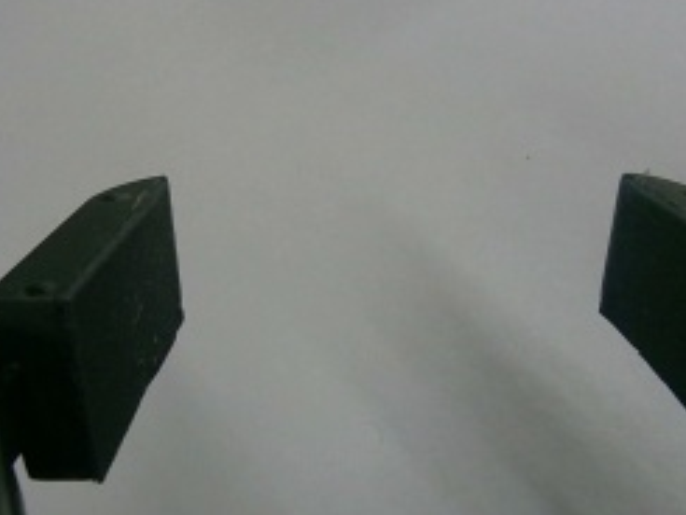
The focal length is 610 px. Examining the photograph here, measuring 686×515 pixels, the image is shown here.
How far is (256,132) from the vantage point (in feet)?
0.673

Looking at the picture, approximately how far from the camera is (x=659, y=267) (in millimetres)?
90

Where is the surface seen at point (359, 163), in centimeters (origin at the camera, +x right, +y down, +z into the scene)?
(0.5, -2.9, 18.7)

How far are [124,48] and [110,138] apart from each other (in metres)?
0.051

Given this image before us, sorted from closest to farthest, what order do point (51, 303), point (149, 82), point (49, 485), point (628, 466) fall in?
1. point (51, 303)
2. point (628, 466)
3. point (49, 485)
4. point (149, 82)

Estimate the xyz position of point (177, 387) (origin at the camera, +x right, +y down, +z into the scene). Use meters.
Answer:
(-0.044, 0.035, 0.164)

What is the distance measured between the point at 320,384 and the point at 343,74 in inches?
4.37

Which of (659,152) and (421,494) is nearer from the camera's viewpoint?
(421,494)

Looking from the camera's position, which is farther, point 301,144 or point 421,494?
point 301,144

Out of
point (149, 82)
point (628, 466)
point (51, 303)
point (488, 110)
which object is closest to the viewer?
point (51, 303)

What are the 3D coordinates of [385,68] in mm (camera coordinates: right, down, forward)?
(14, -65, 205)

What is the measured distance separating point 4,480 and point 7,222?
0.186 metres

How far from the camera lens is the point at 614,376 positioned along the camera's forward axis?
13.6cm

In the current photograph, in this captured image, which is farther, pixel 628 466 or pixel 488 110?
pixel 488 110

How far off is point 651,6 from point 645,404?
13.1 centimetres

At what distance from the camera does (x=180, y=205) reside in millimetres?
197

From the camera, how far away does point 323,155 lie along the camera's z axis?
0.193m

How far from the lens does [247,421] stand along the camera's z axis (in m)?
0.154

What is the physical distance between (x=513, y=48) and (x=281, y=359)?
125mm

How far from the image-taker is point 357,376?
15.2 cm

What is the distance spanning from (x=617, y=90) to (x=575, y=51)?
0.021 metres

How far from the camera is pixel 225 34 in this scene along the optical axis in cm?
23.7

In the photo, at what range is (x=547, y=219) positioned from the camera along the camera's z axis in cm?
16.1
